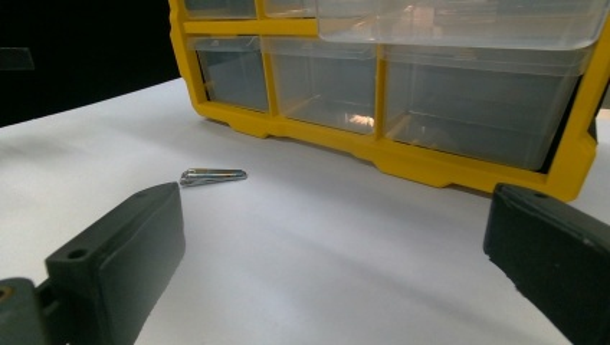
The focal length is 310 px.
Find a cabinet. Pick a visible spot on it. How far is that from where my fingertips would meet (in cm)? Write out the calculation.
Where the fingertips would meet: pixel (329, 190), depth ~ 11.2 cm
Cabinet: pixel (403, 94), depth ~ 24.5 cm
Forward = object depth - fingertip depth = 24.5 - 11.2 = 13.3 cm
Right of the fingertips ~ 6.9 cm
Down from the fingertips ~ -6.8 cm
Total distance = sqrt(forward**2 + right**2 + down**2) = sqrt(13.3**2 + 6.9**2 + (-6.8)**2) = 16.5 cm
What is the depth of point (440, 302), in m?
0.16
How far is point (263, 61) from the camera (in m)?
0.31
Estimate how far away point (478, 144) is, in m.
0.23
